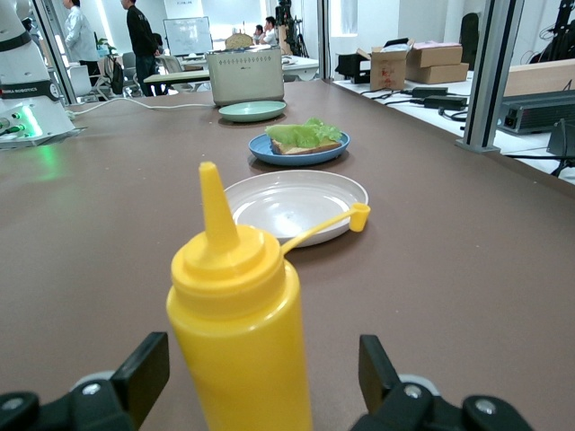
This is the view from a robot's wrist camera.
**Is pixel (383, 402) more in the foreground than pixel (315, 130)? Yes or no?**
Yes.

**nearer the camera? pixel (349, 91) or pixel (338, 162)**
Pixel (338, 162).

**i need the depth for pixel (496, 58)
Answer in millimeters.**
Roughly 565mm.

**Please determine whether pixel (491, 38) is closer to the camera than pixel (426, 303). Yes or no?**
No.

**Roughly how far is pixel (315, 130) from pixel (496, 58) in the actual scene in millimeters?**
Roughly 319mm.

